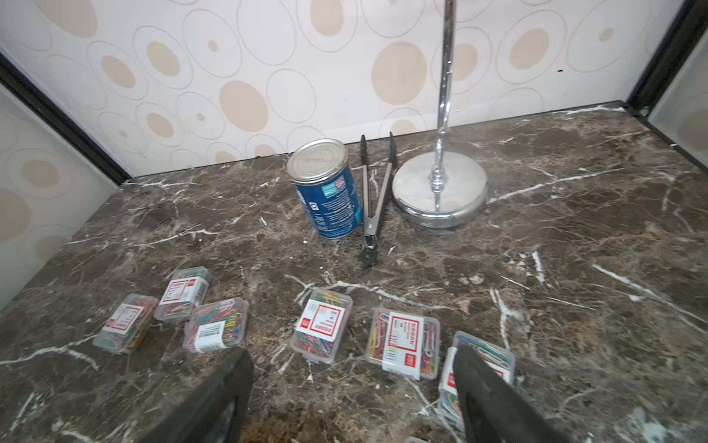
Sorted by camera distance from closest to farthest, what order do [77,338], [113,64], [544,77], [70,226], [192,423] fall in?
[192,423]
[77,338]
[544,77]
[113,64]
[70,226]

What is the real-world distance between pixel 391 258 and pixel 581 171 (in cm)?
30.5

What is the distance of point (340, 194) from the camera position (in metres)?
0.33

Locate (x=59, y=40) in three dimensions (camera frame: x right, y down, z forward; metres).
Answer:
(-0.562, -0.320, 0.473)

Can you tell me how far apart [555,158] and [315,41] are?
445 mm

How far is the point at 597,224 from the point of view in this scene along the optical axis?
307 mm

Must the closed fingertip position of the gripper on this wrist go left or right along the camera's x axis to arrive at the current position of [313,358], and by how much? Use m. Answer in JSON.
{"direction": "left", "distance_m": 0.045}

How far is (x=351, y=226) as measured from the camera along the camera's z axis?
0.38m

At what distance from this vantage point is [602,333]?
0.781 ft

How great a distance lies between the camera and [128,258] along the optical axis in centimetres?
45.9

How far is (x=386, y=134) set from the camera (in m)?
0.56

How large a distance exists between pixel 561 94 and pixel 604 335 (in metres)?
0.43

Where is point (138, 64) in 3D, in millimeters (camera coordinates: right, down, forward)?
(-432, -292, 497)

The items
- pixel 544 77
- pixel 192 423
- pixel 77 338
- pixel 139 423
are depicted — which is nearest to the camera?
pixel 192 423

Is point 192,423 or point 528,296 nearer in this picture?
point 192,423

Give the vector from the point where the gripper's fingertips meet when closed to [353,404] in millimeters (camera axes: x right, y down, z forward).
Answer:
(0, 120, 151)

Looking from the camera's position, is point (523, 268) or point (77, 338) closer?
point (523, 268)

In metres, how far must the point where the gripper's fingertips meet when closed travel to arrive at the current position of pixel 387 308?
0.21

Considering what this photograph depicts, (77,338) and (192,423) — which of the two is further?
(77,338)

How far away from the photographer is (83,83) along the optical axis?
52.9cm

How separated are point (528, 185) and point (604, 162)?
115 mm

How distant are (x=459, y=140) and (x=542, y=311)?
30.8cm

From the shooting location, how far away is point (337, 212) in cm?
34.2

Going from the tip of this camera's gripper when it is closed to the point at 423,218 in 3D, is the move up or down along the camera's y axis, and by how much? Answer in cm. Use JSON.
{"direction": "up", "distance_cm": 5.3}

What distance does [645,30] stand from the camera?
0.40 meters

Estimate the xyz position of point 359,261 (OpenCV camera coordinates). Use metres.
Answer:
(0.010, 0.054, 0.348)

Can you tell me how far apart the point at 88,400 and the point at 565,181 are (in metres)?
0.69
